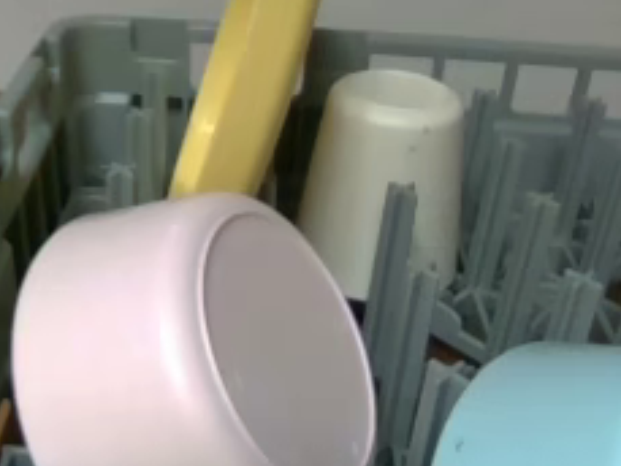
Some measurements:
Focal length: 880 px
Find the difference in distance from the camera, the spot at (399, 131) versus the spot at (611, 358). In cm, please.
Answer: 15.0
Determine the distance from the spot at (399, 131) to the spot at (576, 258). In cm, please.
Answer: 14.4
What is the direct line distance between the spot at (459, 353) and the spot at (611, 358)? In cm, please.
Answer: 17.2
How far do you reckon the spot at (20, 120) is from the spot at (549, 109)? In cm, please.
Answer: 29.1
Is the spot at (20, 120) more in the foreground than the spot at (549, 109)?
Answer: yes
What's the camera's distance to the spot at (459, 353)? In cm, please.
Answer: 38.2
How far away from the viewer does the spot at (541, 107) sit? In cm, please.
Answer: 50.4
